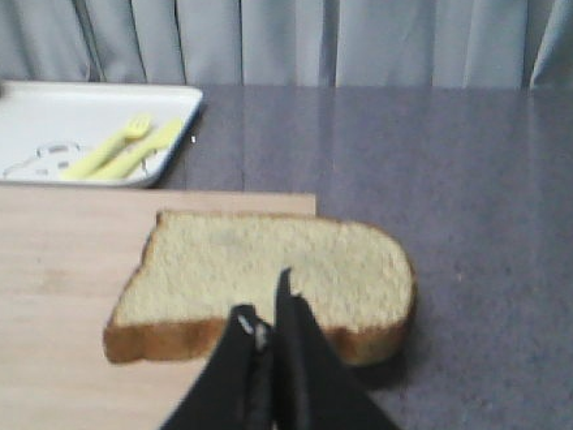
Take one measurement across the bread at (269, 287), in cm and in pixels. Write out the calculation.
Actual size ≈ 14.0 cm
Opposite edges: (125, 287), (415, 288)
Size in the image = √((415 - 125)² + (288 - 287)²) = 290 px
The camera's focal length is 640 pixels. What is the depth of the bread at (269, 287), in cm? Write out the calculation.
Distance = focal length × actual size / size in the image = 640 × 14.0 / 290 = 30.9 cm
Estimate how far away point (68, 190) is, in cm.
45.6
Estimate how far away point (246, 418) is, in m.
0.077
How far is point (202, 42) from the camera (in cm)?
77.5
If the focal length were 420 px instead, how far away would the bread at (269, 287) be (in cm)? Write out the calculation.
Distance = focal length × actual size / size in the image = 420 × 14.0 / 290 = 20.3 cm
